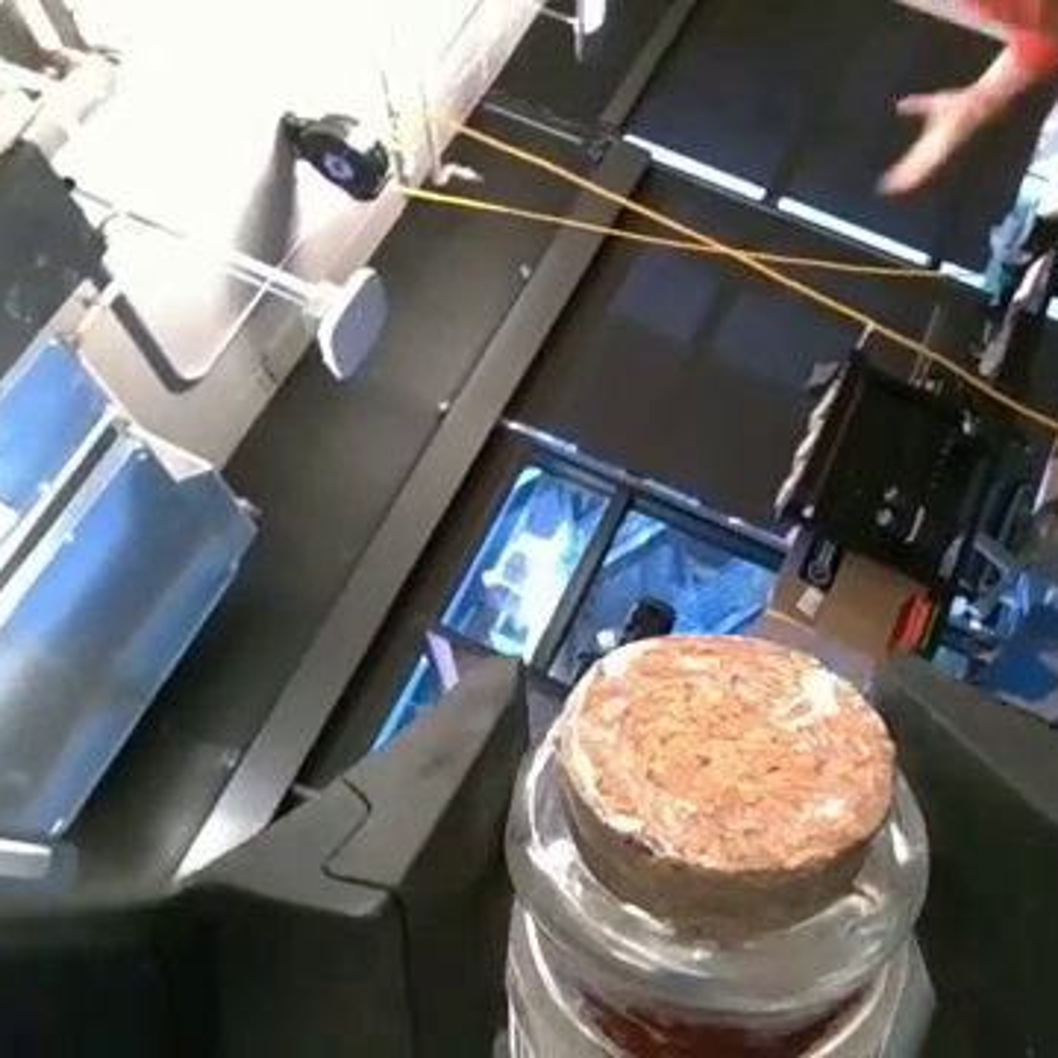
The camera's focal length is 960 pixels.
Width of the cork cap greater than 0.068 m? Write 1 for yes and 0 for no.
=> 0
